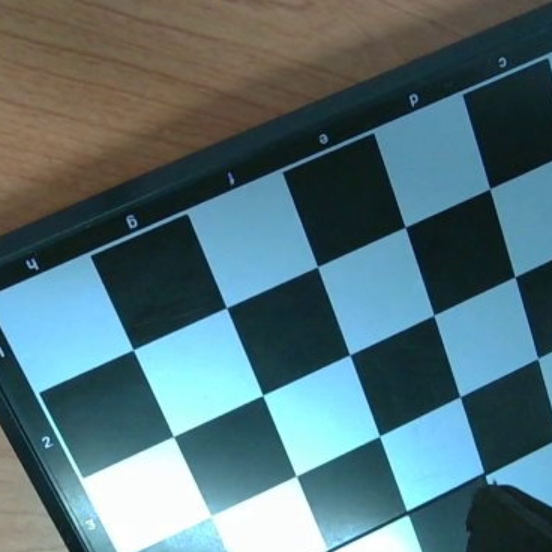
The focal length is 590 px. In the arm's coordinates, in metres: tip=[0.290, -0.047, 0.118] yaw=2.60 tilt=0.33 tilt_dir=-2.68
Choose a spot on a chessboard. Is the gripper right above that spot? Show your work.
Chessboard: pixel (260, 363)
Where the gripper would land: (145, 376)
Gap right in the picture ≈ 0.036 m
Gap up in the picture ≈ 0.003 m
Picture right, in the arm's axes = (cos(yaw), sin(yaw)) = (cos(2.60), sin(2.60)) = (-0.857, 0.516)
Picture up, in the arm's axes = (-sin(yaw), cos(yaw)) = (-0.516, -0.857)
Move = gap right × picture right + gap up × picture up = 0.036 × (-0.857, 0.516) + 0.003 × (-0.516, -0.857) = (-0.032, 0.016) m
Target = tip + move = (0.290, -0.047) + (-0.032, 0.016) = (0.258, -0.031) m
Length of the move = √((-0.032)² + 0.016²) = 0.036 m
Lined up (within 0.02 m)? 0.036 ≥ 0.02, so no
